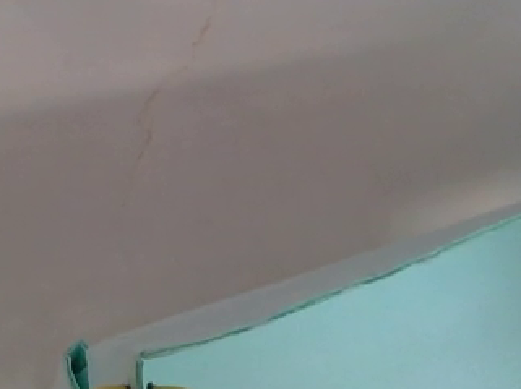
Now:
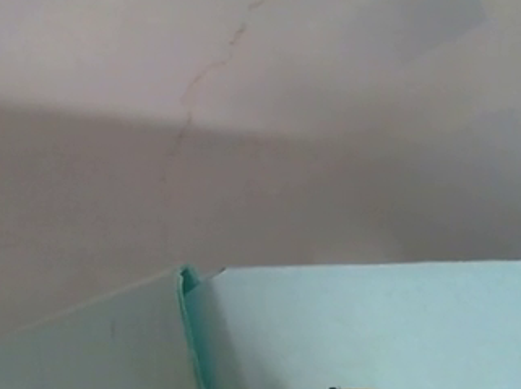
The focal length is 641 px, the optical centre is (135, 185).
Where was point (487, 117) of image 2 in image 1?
out of view
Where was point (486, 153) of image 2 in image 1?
out of view
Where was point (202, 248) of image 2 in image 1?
[175, 264]
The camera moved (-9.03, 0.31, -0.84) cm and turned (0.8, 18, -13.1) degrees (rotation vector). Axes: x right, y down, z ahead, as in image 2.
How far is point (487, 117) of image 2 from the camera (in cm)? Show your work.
Match in image 1: out of view, so can't triangulate
Depth ≈ 41.0 cm
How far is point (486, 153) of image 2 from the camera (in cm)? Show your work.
Match in image 1: out of view, so can't triangulate
Depth ≈ 39.3 cm
